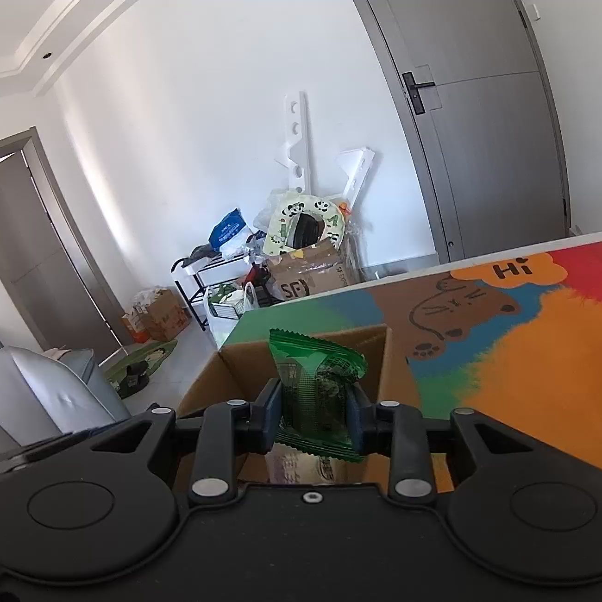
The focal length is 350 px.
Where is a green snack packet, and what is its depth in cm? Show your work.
Location: (316, 371)
Edge pixels: (313, 454), (318, 339)
Apparent size = √((318 − 313)² + (454 − 339)²) = 115 px
True size ≈ 4.7 cm
Distance = focal length × true size / apparent size = 350 × 4.7 / 115 = 14.3 cm
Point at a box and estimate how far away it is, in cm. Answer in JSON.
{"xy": [165, 318], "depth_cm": 235.8}
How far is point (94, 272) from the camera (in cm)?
228.5
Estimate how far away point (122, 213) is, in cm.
216.7
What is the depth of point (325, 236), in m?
1.641
